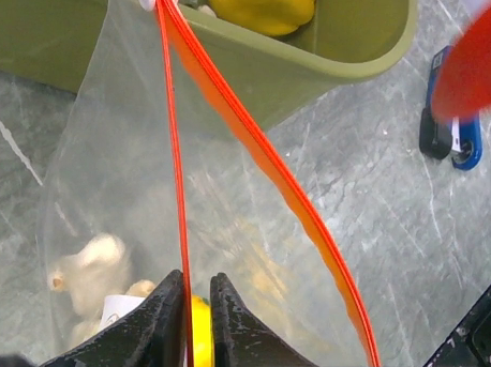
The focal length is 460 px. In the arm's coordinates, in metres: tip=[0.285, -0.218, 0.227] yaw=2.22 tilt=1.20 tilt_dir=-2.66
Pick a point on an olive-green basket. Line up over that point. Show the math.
Olive-green basket: pixel (11, 16)
Where the gripper would land: (96, 322)
Error right in the image ≈ -0.077 m
Error up in the image ≈ 0.160 m
Image right, in the arm's axes = (cos(yaw), sin(yaw)) = (cos(2.22), sin(2.22)) = (-0.605, 0.797)
Image up, in the arm's axes = (-sin(yaw), cos(yaw)) = (-0.797, -0.605)
Move = error right × image right + error up × image up = -0.077 × (-0.605, 0.797) + 0.160 × (-0.797, -0.605) = (-0.081, -0.158) m
Goal = tip + move = (0.285, -0.218) + (-0.081, -0.158) = (0.204, -0.376) m
Distance to move = √((-0.081)² + (-0.158)²) = 0.178 m
Lined up already (within 0.02 m)? 0.178 ≥ 0.02, so no
